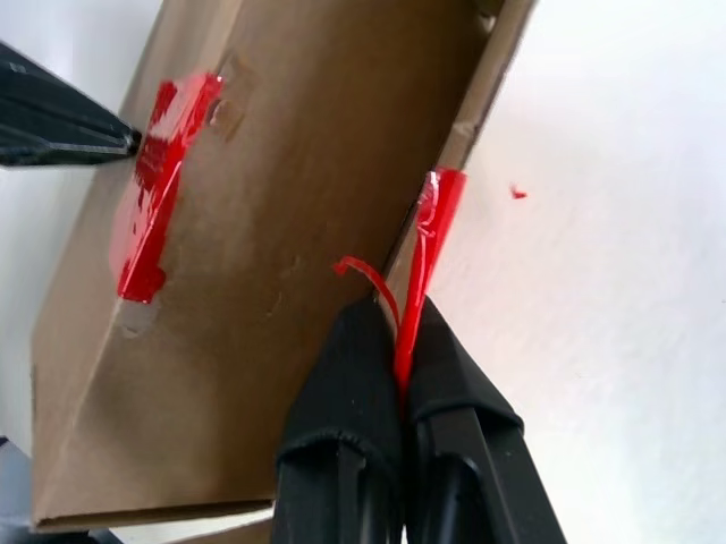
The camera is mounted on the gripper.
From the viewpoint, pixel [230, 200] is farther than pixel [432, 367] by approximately 3.0 centimetres.
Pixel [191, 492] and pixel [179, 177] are 6.7 centimetres apart.
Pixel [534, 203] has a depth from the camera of 17.8 centimetres.
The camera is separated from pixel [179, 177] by 8.8 centimetres.
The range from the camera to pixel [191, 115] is 8.7 centimetres.
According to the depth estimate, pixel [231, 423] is 9.9 centimetres from the camera.
